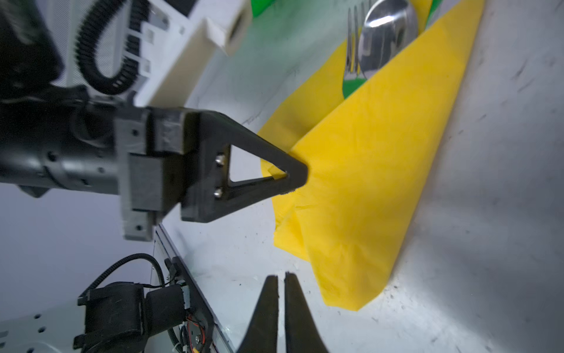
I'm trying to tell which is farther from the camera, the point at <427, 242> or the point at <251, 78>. The point at <251, 78>.
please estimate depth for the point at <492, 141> 9.6 cm.
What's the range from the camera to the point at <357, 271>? 12.7 cm.
